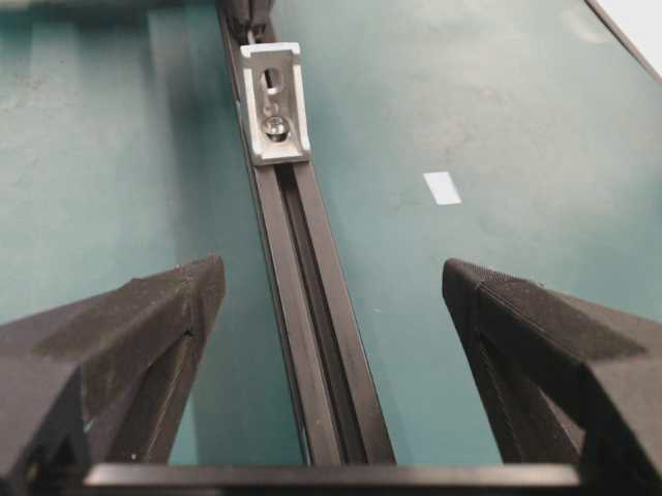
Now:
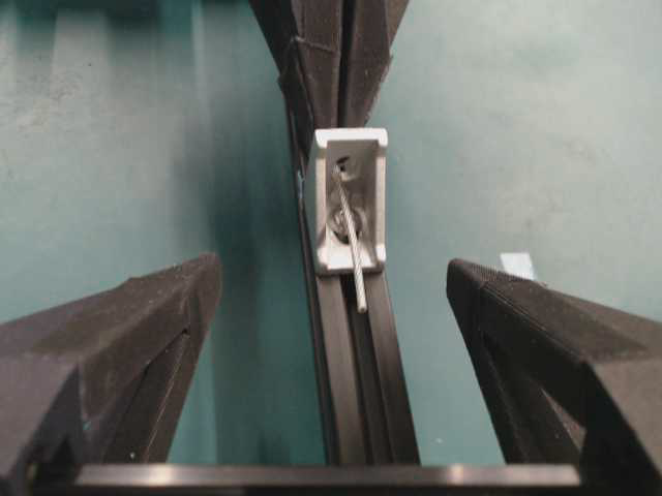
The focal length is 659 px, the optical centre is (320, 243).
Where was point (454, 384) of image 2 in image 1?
[389, 271]
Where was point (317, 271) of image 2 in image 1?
[253, 162]
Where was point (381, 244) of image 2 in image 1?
[304, 136]
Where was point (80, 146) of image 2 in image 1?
[56, 119]
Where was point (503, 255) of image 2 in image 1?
[426, 174]
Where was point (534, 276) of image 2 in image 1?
[454, 188]
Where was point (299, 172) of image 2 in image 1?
[237, 99]
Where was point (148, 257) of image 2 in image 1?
[119, 195]
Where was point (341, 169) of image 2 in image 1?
[268, 84]
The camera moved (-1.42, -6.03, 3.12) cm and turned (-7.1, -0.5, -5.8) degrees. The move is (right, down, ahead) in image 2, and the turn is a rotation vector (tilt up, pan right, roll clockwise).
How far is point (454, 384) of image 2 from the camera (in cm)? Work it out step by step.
In image 1: (389, 271)
Lens distortion: small
With the camera's turn undone = (389, 271) rotated by (7.1, 0.5, 5.8) degrees = (396, 196)
Disparity in y = 196 - 384 = -188 px
Pixels from centre = 196 - 243 = -47 px
Depth = (focal length * move down - pixels from centre * move ahead) / disparity = (659 * (-6.03) - (-47) * 3.12) / (-188) = (-3973.77 - (-146.64)) / (-188) = -3827.13 / (-188) = 20.4 cm
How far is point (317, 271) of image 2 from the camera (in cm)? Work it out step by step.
In image 1: (253, 162)
Lens distortion: small
With the camera's turn undone = (253, 162) rotated by (7.1, 0.5, 5.8) degrees = (270, 71)
Disparity in y = 71 - 271 = -200 px
Pixels from centre = 71 - 243 = -172 px
Depth = (focal length * move down - pixels from centre * move ahead) / disparity = (659 * (-6.03) - (-172) * 3.12) / (-200) = (-3973.77 - (-536.64)) / (-200) = -3437.13 / (-200) = 17.2 cm
